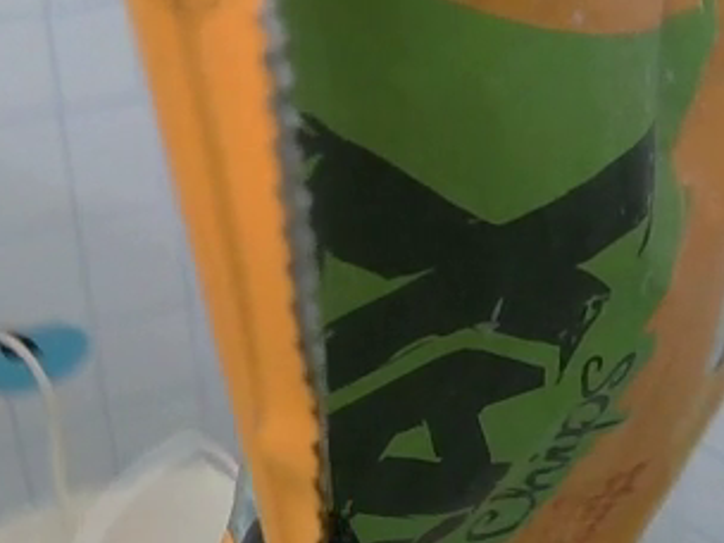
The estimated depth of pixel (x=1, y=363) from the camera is 67.0 cm.
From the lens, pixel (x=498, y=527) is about 13.2 cm away.
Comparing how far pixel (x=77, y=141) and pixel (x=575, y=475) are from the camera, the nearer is pixel (x=575, y=475).
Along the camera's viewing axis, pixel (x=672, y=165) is 13.8 cm out.
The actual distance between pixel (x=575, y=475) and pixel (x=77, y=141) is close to 57.8 cm.
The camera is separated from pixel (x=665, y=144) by 13.4 cm.
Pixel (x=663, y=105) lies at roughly 13.0 cm from the camera.
